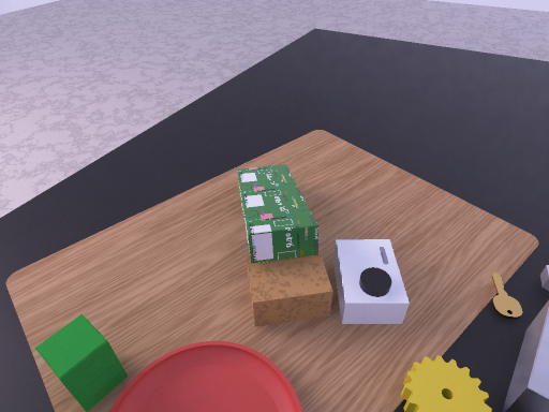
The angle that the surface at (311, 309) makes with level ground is 90°.
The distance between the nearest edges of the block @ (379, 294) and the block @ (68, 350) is 16.8 cm.
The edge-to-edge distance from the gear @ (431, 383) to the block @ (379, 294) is 3.6 cm.
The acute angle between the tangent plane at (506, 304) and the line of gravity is 90°.
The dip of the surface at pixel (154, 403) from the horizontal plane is 0°.
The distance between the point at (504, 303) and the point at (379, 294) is 11.6 cm.
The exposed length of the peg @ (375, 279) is 0.6 cm.
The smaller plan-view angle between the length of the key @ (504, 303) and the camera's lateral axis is 80°.
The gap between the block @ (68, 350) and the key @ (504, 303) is 29.6 cm.
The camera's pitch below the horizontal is 40°.
